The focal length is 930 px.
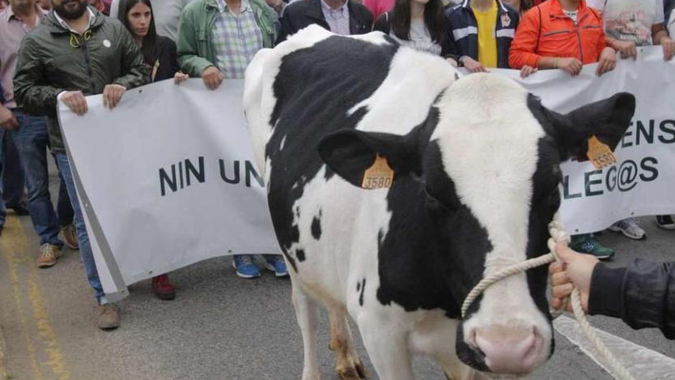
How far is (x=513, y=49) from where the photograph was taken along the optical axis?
6.85 meters

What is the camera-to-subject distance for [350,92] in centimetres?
451

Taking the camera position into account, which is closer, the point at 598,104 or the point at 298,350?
the point at 598,104

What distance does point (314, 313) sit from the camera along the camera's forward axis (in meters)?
5.02

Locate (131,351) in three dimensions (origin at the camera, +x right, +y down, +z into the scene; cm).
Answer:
(-122, 96, 551)

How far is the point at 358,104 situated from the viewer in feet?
14.3

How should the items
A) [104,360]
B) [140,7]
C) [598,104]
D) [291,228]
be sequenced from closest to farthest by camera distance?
[598,104] < [291,228] < [104,360] < [140,7]

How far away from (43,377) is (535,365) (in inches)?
136

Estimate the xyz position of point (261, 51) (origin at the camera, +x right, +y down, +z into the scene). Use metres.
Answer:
(-0.48, -0.87, 5.84)

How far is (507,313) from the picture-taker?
8.86 ft

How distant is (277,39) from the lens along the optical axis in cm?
696

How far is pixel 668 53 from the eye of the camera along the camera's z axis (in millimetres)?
6940

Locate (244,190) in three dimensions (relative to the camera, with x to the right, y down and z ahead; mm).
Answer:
(-659, 0, 6591)

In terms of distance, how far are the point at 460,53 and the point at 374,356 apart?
12.3ft

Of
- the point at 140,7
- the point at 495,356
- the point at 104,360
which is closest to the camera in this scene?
the point at 495,356

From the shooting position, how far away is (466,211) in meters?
2.91

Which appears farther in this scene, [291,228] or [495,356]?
[291,228]

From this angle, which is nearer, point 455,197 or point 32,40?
point 455,197

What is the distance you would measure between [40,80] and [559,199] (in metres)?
3.92

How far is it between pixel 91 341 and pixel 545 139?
3604 millimetres

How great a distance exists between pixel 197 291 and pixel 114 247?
0.72 meters

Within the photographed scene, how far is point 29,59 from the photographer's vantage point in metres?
5.78

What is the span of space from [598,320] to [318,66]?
2.35 m
